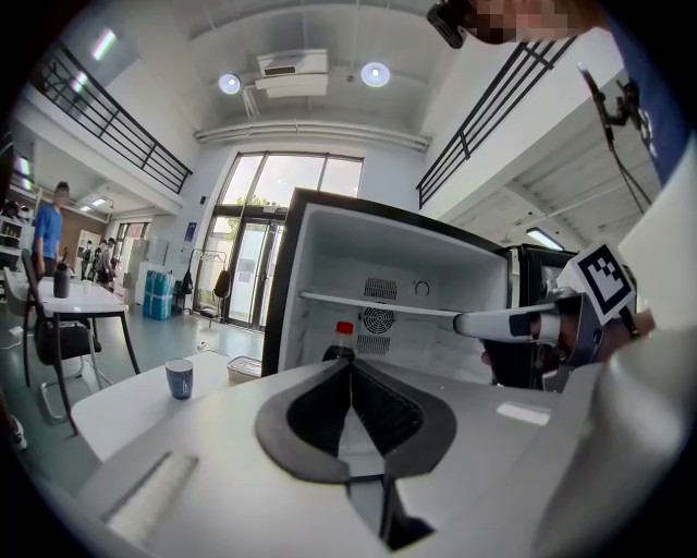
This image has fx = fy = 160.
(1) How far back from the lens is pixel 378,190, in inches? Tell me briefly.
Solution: The distance between the lens and pixel 378,190 is 125in.
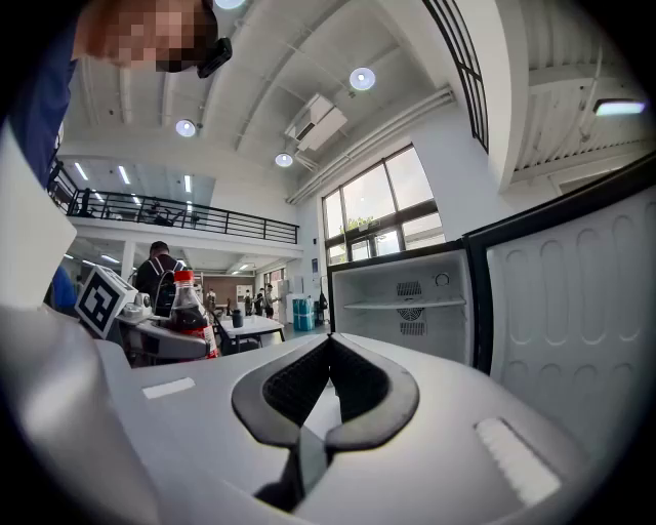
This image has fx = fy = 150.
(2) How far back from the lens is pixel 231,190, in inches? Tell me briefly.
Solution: The distance between the lens and pixel 231,190 is 163in.
